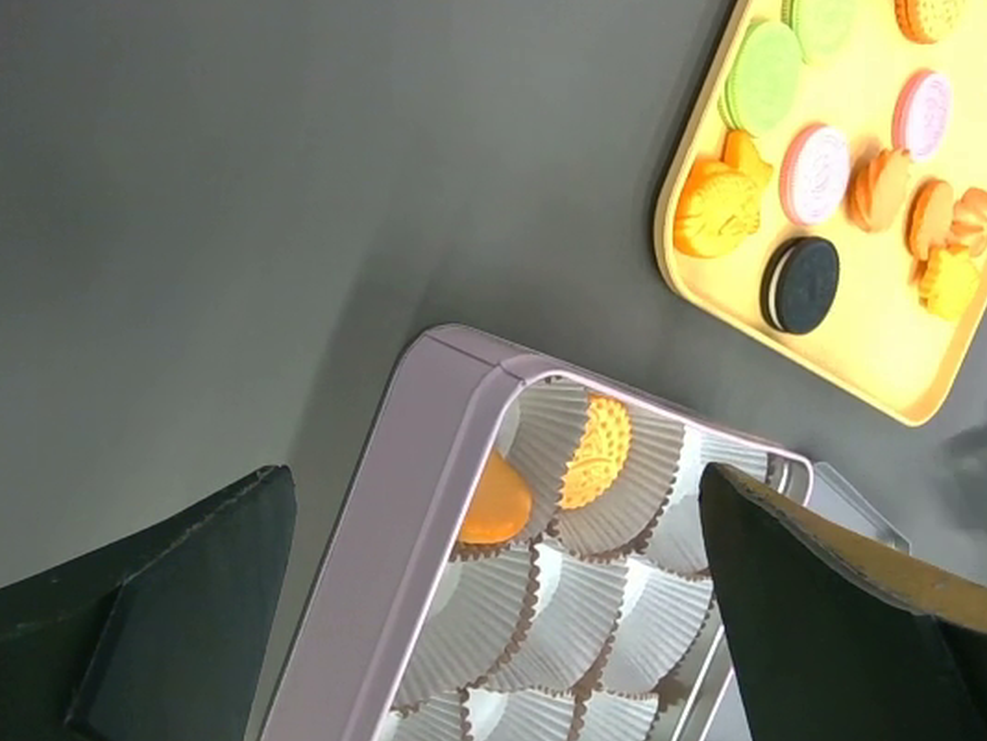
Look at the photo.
Q1. Suppose a hand presses on the camera-view left side of the black cookie near (799, 291) and shoves it sideways; will the black cookie near (799, 291) go away from the gripper or toward the gripper? Return JSON.
A1. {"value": "away from the gripper"}

Q2. Were the yellow tray near (880, 346) exchanged with an item placed at the very middle of the picture, in which direction, left or right, would the yellow tray near (880, 346) be carried? Return JSON.
A2. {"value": "left"}

Q3. Which border of the frame, left or right, lies nearest the black cookie near (799, 291)? Return JSON.
A3. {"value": "right"}

Q4. If the robot kept only the right half of the image, would the part of the yellow tray near (880, 346) still be visible? Return JSON.
A4. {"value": "yes"}

